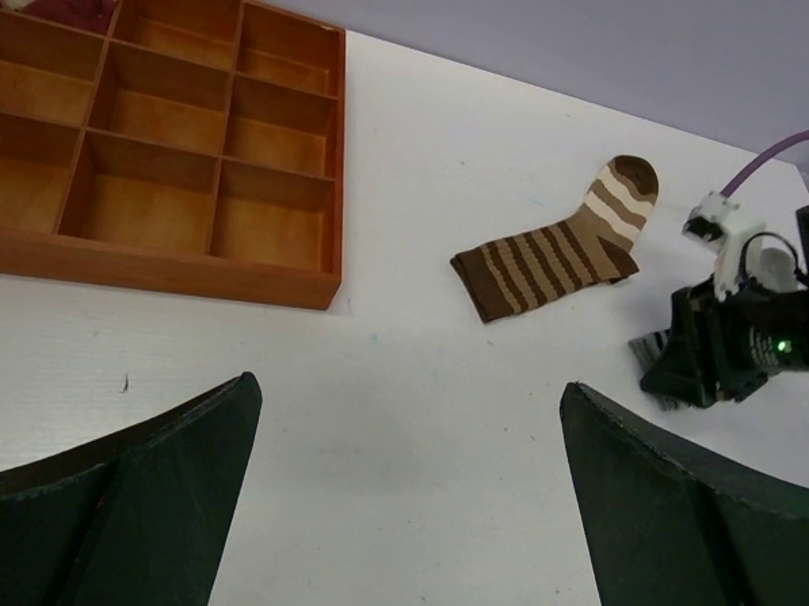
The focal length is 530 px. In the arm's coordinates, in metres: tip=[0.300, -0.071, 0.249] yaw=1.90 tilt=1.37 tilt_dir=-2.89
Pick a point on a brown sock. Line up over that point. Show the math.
Brown sock: pixel (515, 274)
Spot straight below the gripper: (278, 508)
Error right in the image: about 0.183 m
Error up in the image: about 0.221 m
Image right, in the arm's axes = (cos(yaw), sin(yaw)) = (cos(1.90), sin(1.90)) = (-0.323, 0.946)
Image up, in the arm's axes = (-sin(yaw), cos(yaw)) = (-0.946, -0.323)
Move = error right * image right + error up * image up = 0.183 * (-0.323, 0.946) + 0.221 * (-0.946, -0.323) = (-0.268, 0.102) m
Target = tip + move = (0.300, -0.071) + (-0.268, 0.102) = (0.032, 0.031) m
Length of the move = sqrt((-0.268)^2 + 0.102^2) = 0.287 m
Lined up before moving (within 0.02 m)? 0.287 >= 0.02, so no
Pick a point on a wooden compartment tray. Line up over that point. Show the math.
Wooden compartment tray: pixel (171, 145)
Spot straight below the gripper: (278, 508)
Error right in the image: about -0.114 m
Error up in the image: about 0.225 m
Image right, in the arm's axes = (cos(yaw), sin(yaw)) = (cos(1.90), sin(1.90)) = (-0.323, 0.946)
Image up, in the arm's axes = (-sin(yaw), cos(yaw)) = (-0.946, -0.323)
Move = error right * image right + error up * image up = -0.114 * (-0.323, 0.946) + 0.225 * (-0.946, -0.323) = (-0.176, -0.181) m
Target = tip + move = (0.300, -0.071) + (-0.176, -0.181) = (0.124, -0.252) m
Length of the move = sqrt((-0.176)^2 + (-0.181)^2) = 0.252 m
Lined up before moving (within 0.02 m)? 0.252 >= 0.02, so no
